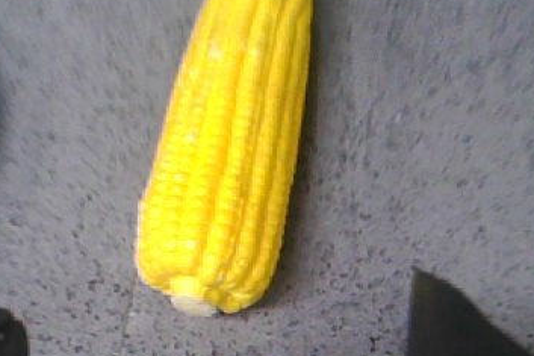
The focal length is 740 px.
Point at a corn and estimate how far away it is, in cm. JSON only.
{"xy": [214, 205], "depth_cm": 23.9}
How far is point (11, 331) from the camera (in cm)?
10.7
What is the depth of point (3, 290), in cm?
29.1
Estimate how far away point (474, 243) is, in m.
0.26
